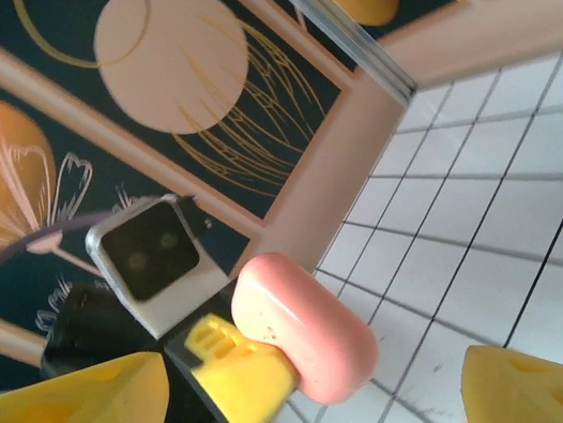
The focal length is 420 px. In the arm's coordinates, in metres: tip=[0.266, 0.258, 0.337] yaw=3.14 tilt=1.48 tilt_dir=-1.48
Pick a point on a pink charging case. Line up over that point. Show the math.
Pink charging case: at (283, 310)
Going straight down, the gripper lands: below the image
Gap right in the image ≈ -0.025 m
Gap up in the image ≈ 0.042 m
Image right, in the arm's axes = (cos(yaw), sin(yaw)) = (cos(3.14), sin(3.14)) = (-1.000, 0.002)
Image up, in the arm's axes = (-sin(yaw), cos(yaw)) = (-0.002, -1.000)
Move = gap right · image right + gap up · image up = -0.025 · (-1.000, 0.002) + 0.042 · (-0.002, -1.000) = (0.025, -0.042) m
Target = tip + move = (0.266, 0.258) + (0.025, -0.042) = (0.291, 0.216) m
Distance to move = √(0.025² + (-0.042)²) = 0.049 m
Lined up before moving (within 0.02 m)? 0.049 ≥ 0.02, so no
